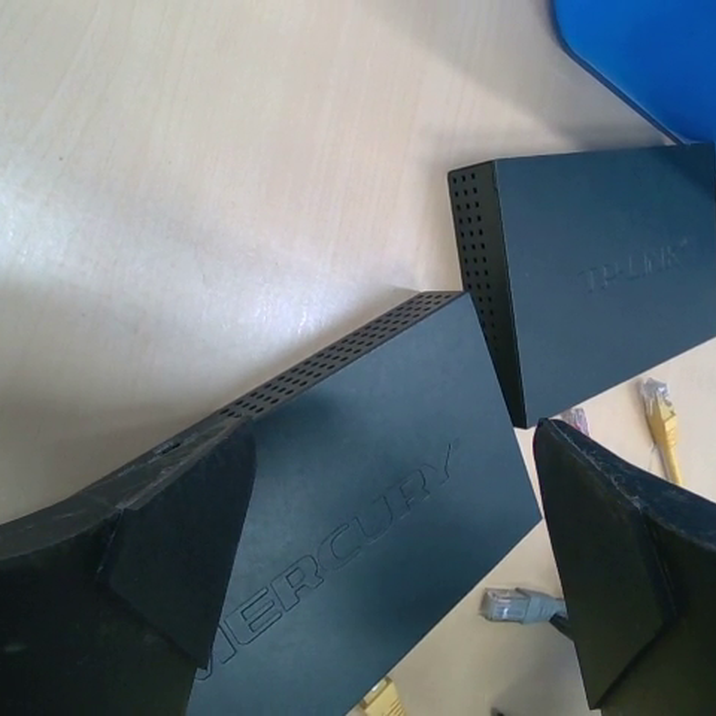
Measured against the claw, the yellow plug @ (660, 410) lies right.
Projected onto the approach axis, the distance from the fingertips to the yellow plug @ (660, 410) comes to 3.8 inches.
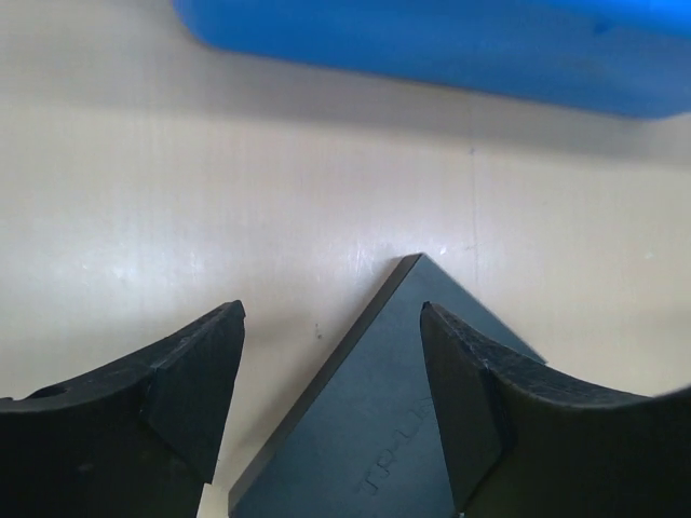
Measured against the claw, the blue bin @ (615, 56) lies right.
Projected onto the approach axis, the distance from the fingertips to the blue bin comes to 4.4 inches.
